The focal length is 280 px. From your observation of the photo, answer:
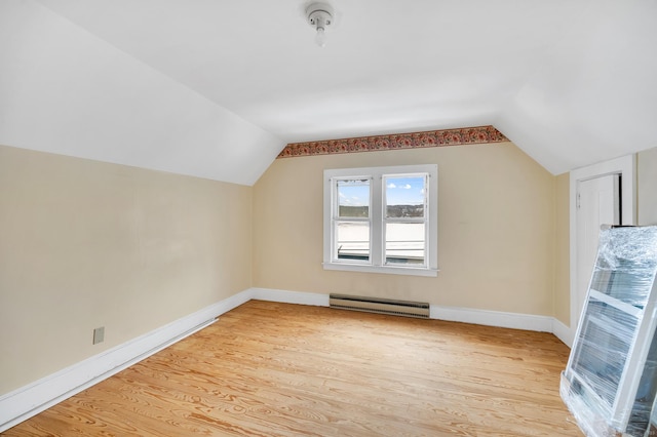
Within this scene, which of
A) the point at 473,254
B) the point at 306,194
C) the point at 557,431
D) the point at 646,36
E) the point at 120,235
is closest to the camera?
the point at 646,36

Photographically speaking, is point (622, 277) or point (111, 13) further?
point (622, 277)

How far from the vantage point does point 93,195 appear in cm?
237

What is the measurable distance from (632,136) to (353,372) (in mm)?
2721

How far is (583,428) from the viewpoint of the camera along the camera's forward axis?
175 cm

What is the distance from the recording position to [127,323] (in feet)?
8.68

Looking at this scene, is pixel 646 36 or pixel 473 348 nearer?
pixel 646 36

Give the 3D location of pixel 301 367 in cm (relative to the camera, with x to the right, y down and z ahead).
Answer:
(-25, 135, 256)

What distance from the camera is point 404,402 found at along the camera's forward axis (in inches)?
82.6

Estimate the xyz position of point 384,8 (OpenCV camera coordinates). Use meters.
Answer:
(0.30, -1.12, 1.52)

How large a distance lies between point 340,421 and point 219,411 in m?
0.85

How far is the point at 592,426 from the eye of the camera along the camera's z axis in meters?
1.67

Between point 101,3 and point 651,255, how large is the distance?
3.41 m

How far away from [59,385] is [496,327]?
4245mm

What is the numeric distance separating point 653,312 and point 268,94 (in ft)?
10.0

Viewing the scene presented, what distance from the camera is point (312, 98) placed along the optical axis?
2693 millimetres

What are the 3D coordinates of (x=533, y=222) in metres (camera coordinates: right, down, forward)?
(2.40, 0.04, 3.33)

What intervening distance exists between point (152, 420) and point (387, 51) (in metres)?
2.94

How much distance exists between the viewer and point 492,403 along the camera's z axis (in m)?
2.08

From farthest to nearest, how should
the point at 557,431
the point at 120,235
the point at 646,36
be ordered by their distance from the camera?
the point at 120,235
the point at 557,431
the point at 646,36

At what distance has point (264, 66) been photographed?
2115mm

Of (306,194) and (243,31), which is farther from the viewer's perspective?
(306,194)

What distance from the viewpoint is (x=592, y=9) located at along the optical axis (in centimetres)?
145
